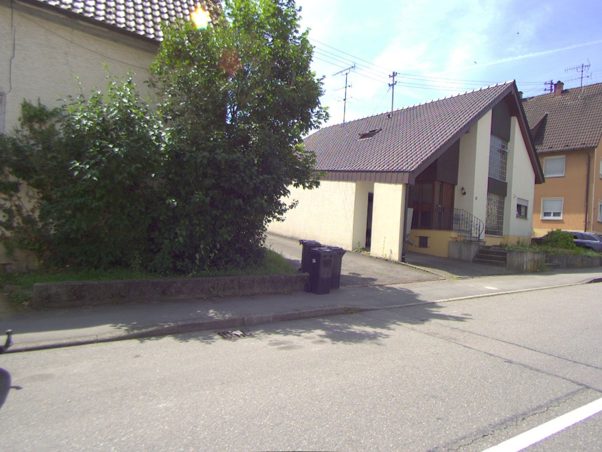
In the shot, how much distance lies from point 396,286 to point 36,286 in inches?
283

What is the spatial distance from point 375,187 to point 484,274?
463 cm

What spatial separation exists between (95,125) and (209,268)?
3253mm

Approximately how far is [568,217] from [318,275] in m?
24.6

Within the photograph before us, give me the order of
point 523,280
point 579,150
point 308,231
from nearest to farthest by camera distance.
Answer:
point 523,280
point 308,231
point 579,150

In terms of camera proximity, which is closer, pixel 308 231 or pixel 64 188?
pixel 64 188

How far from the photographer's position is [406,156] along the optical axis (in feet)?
45.3

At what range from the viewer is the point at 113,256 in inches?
279

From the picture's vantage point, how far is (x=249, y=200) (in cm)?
741

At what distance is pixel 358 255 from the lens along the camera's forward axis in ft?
44.2

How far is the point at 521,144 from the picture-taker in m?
20.2

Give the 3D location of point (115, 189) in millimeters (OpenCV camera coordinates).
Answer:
(-3245, -610, 6474)

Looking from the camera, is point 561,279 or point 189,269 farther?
point 561,279

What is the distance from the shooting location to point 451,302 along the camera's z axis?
26.1ft

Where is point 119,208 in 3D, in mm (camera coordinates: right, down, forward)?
(-3336, -317, 6793)

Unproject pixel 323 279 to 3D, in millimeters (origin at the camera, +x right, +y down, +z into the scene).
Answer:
(473, 1086, 7868)

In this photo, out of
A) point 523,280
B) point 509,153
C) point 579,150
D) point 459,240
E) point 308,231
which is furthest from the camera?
point 579,150

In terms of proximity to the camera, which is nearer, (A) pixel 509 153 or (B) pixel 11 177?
(B) pixel 11 177

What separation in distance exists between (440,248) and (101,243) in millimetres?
13138

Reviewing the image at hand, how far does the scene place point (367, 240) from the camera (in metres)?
16.4

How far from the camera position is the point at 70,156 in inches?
281

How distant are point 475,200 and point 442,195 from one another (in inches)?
60.8

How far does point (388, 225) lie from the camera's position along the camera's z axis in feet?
42.9
